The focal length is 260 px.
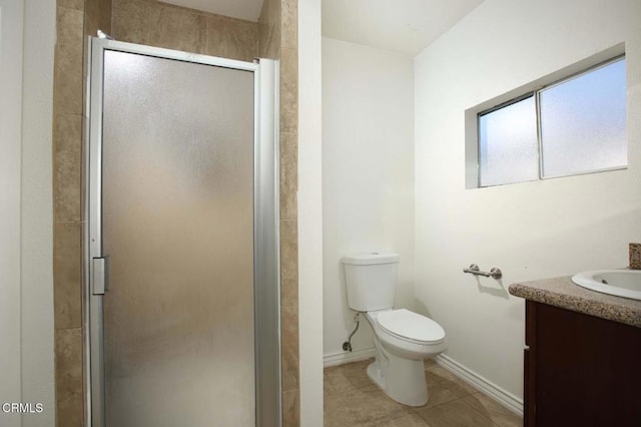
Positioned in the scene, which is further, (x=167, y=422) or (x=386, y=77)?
(x=386, y=77)

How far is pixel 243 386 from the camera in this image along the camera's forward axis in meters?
1.19

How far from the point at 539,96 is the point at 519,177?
1.60 feet

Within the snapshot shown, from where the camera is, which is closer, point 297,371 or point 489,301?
point 297,371

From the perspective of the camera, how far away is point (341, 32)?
200 cm

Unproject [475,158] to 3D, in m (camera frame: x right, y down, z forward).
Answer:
(1.17, -0.41, 1.95)

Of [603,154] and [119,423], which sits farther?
[603,154]

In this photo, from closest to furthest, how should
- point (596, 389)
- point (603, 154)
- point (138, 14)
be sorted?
point (596, 389)
point (603, 154)
point (138, 14)

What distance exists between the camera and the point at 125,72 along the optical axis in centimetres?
106

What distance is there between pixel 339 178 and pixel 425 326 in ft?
3.97

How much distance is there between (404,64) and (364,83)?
18.5 inches

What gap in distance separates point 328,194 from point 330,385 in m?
1.38

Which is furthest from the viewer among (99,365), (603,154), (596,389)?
(603,154)

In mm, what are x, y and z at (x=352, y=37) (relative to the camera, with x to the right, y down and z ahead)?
(252, -1404, 2055)

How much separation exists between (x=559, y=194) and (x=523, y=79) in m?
0.71

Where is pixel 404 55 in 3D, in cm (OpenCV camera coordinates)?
(74, -140, 229)

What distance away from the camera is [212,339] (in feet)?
3.80

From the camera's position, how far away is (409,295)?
2297mm

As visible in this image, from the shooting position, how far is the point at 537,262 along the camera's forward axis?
144cm

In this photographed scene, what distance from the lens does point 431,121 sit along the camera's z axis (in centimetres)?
216

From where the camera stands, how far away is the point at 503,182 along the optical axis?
1.80 m

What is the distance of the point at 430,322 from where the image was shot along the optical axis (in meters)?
1.71

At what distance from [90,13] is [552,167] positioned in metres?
2.47
